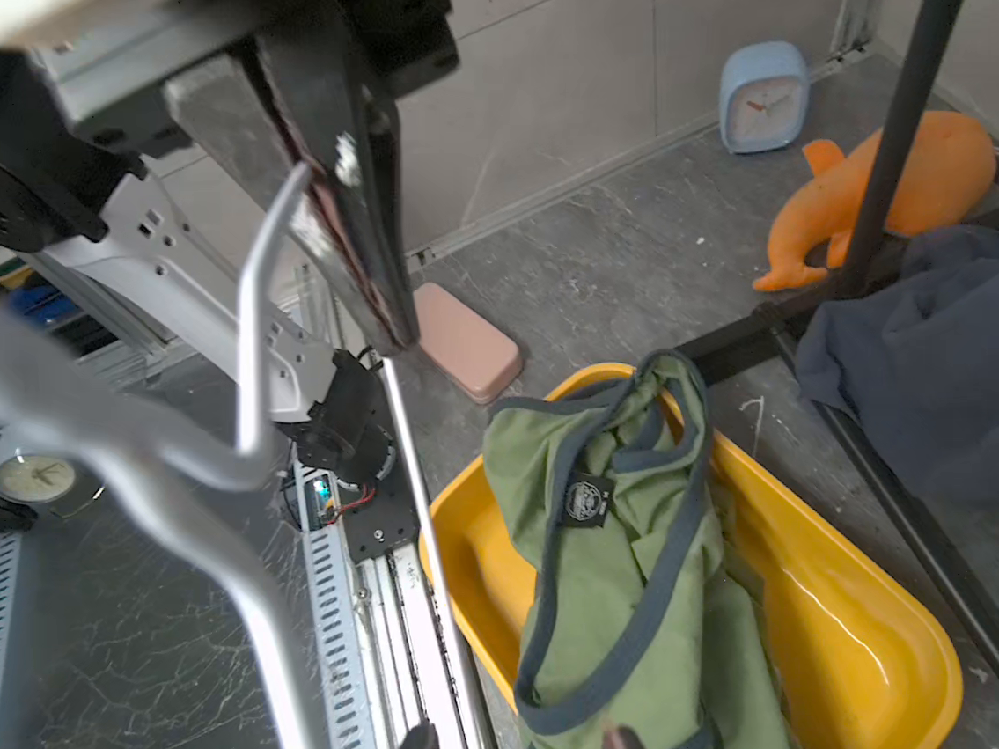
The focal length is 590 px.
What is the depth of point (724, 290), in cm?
62.9
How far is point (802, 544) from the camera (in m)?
0.46
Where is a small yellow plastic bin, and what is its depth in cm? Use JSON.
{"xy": [861, 649], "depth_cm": 44.1}
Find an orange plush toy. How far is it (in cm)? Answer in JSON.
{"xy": [943, 184], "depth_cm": 54.4}
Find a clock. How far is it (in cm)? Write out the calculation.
Location: (767, 81)
Edges: (719, 97), (809, 97)
Span in pixels = 809 − 719 = 90 px
Actual span ≈ 9.7 cm
Distance = focal length × actual span ÷ span in pixels = 590 × 9.7 ÷ 90 = 63.6 cm
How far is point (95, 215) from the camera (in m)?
0.33
